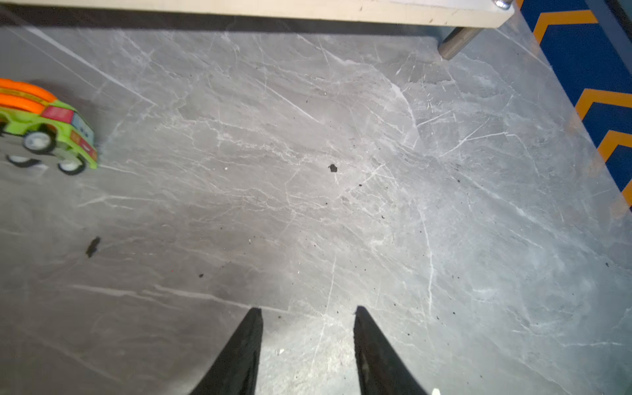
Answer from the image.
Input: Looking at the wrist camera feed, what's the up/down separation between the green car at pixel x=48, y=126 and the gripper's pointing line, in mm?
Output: 66 mm up
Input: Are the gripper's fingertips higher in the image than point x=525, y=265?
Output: no
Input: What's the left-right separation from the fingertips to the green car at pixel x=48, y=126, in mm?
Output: 132 mm to the left
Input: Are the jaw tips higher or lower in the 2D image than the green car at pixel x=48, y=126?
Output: lower
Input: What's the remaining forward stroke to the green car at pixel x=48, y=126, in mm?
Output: 56 mm
